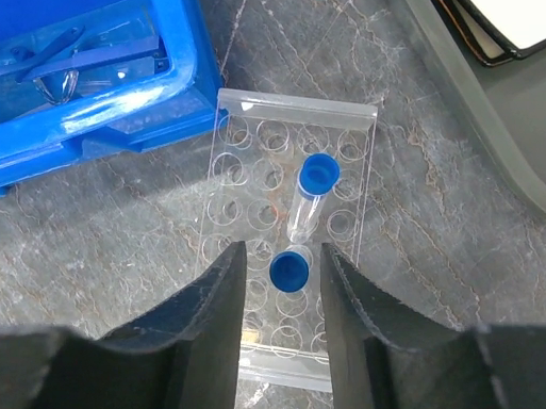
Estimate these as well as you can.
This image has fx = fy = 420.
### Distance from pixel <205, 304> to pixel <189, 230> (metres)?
0.144 meters

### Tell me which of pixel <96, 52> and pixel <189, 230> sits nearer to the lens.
pixel <96, 52>

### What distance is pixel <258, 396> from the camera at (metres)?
0.227 meters

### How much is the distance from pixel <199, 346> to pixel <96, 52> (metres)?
0.167 meters

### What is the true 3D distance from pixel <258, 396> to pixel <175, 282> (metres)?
0.077 meters

